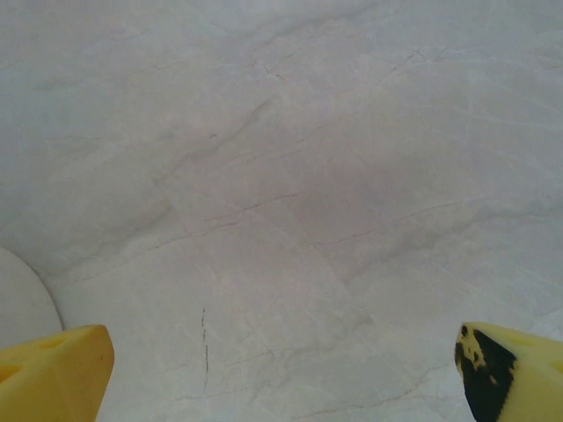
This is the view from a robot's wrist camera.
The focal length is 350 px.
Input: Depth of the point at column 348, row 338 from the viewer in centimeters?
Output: 18.0
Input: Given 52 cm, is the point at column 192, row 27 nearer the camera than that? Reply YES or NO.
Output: YES
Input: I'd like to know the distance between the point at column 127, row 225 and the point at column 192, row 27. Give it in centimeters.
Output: 15.9
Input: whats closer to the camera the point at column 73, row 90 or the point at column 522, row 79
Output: point at column 522, row 79
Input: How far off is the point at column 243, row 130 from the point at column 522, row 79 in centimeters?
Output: 17.2
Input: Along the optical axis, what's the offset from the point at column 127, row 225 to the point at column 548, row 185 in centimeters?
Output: -4.0
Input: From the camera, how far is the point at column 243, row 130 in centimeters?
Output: 22.9
